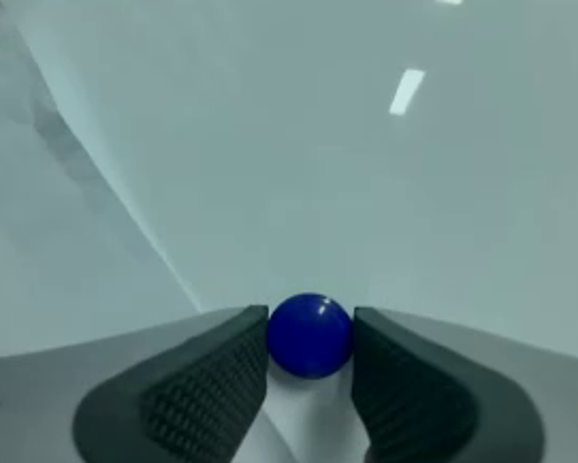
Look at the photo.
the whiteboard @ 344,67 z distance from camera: 0.113 m
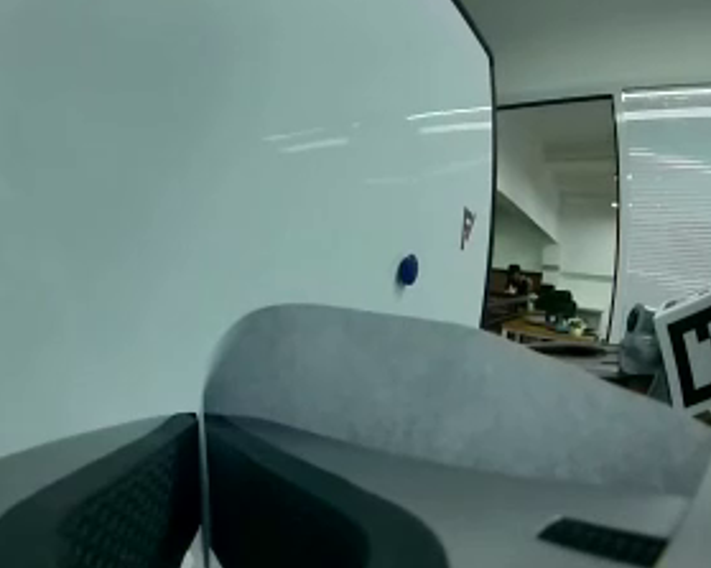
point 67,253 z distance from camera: 0.123 m
